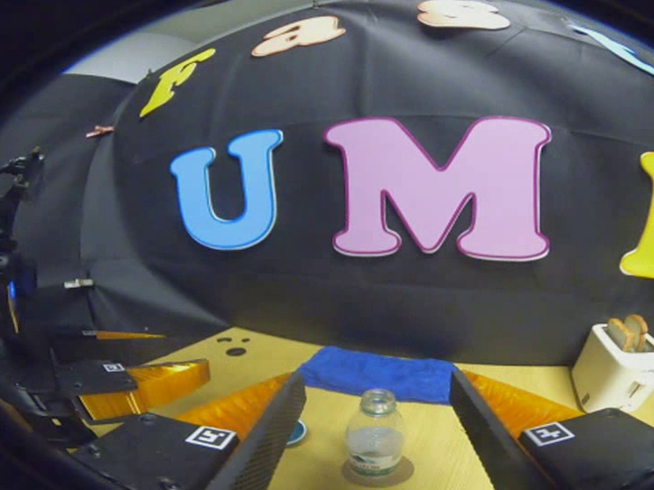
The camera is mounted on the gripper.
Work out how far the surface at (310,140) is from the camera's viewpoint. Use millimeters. 497
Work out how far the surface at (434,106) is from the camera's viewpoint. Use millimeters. 385
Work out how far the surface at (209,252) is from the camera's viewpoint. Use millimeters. 642
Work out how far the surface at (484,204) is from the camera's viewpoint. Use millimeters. 400
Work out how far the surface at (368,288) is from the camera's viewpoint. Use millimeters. 553
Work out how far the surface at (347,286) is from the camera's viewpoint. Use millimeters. 571
